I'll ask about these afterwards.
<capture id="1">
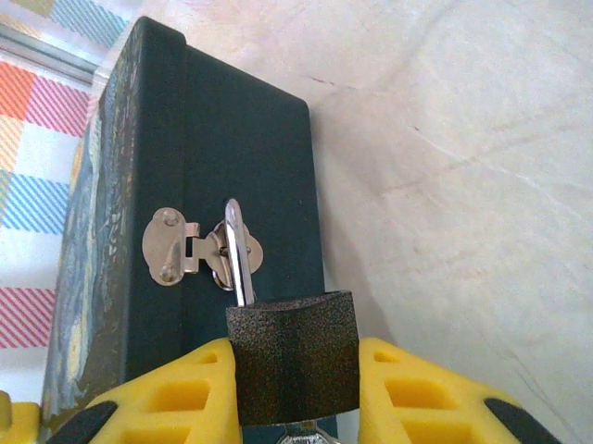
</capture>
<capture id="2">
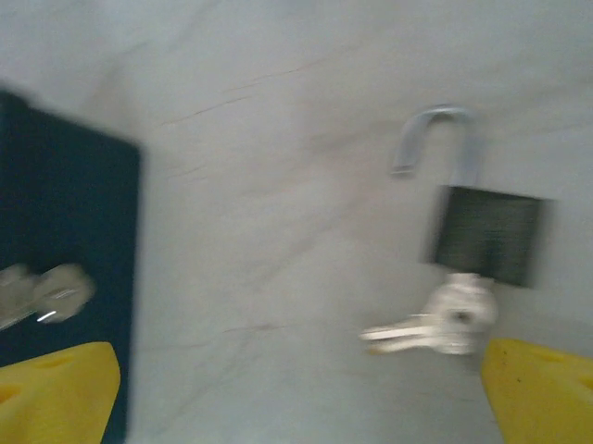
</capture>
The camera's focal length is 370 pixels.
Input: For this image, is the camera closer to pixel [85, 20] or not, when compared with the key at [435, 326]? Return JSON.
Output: {"estimate": false}
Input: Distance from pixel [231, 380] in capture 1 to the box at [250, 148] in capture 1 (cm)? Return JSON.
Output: {"estimate_cm": 9.0}
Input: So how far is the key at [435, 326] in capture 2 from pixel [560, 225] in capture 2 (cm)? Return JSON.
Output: {"estimate_cm": 5.3}
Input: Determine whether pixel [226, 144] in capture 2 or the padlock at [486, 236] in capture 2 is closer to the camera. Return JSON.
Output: {"estimate": "padlock at [486, 236] in capture 2"}
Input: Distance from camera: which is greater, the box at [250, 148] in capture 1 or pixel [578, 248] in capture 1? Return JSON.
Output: {"estimate": "box at [250, 148] in capture 1"}
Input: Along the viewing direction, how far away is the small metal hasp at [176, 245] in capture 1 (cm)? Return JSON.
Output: {"estimate_cm": 10.7}
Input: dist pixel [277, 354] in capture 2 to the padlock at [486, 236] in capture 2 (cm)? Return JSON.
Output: {"estimate_cm": 9.6}
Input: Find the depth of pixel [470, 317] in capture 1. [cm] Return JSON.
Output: {"estimate_cm": 11.0}
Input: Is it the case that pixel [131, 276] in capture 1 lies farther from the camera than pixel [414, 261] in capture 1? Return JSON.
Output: {"estimate": false}
